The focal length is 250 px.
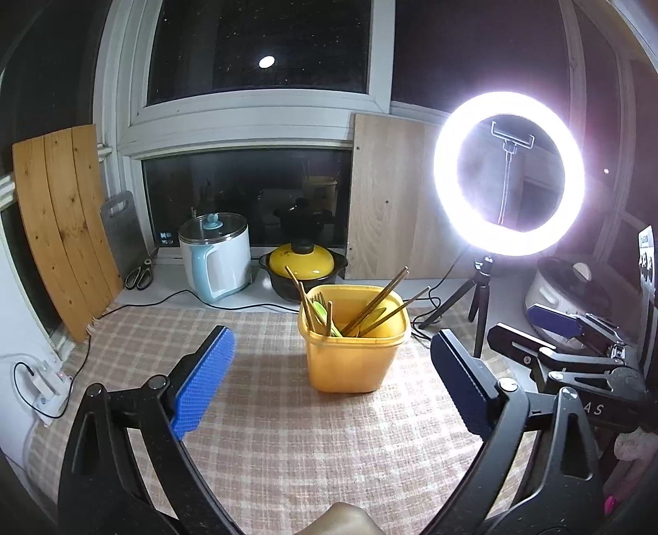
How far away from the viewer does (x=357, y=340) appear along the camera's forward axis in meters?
0.285

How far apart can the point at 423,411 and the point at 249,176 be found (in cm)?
65.6

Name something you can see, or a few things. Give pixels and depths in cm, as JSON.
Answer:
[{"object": "yellow lid", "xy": [302, 268], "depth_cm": 51.5}, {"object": "checked tablecloth", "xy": [288, 445], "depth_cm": 27.5}]

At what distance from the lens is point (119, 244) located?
1.664 ft

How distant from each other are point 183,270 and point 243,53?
59.5cm

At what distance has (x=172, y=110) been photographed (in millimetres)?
455

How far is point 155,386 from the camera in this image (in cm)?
6.5

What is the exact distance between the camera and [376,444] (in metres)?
0.281

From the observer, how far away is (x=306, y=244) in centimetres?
54.5

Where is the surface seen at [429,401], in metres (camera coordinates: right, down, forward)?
(0.162, 0.228, 0.343)

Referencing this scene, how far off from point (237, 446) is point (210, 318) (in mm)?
284

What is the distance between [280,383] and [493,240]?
41.5 centimetres

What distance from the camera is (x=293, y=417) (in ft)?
1.033

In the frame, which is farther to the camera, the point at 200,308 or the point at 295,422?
the point at 200,308

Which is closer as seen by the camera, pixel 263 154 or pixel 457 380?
pixel 457 380

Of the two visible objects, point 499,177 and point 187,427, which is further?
point 499,177

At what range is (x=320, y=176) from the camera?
2.116 ft

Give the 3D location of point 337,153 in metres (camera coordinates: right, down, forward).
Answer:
(0.021, -0.278, 0.617)
